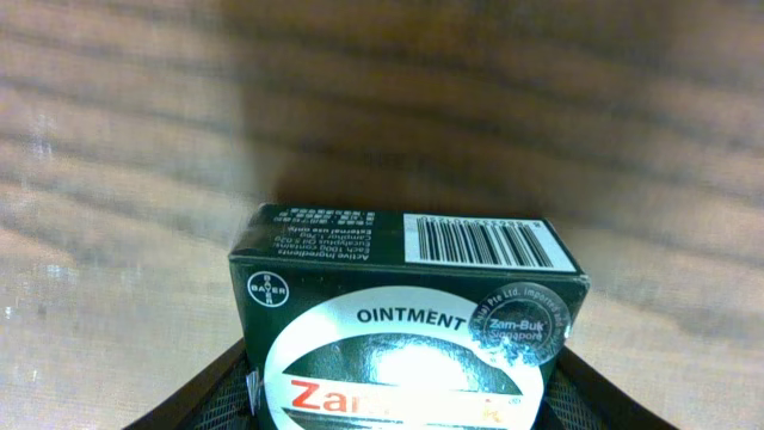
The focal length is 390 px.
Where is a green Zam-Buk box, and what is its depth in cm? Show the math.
Location: (410, 308)
Endpoints: (240, 315), (567, 333)
Size in pixels = √((567 − 240)² + (333 − 315)²) = 327 px
True size ≈ 5.8 cm
Distance from the camera = focal length × true size / size in pixels = 390 × 5.8 / 327 = 6.9 cm
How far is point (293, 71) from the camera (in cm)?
7.5
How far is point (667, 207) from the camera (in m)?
0.083
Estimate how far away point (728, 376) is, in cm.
10.7
